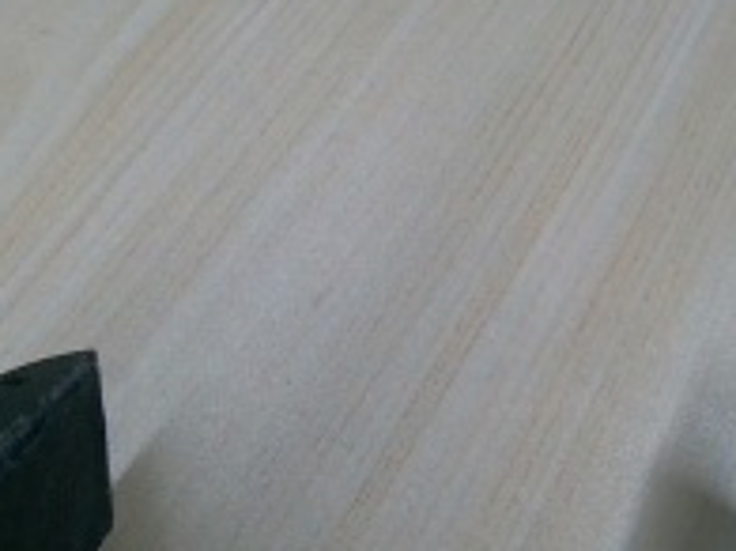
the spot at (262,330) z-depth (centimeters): 11.8
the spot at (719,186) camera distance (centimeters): 13.3
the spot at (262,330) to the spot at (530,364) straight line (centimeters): 3.8
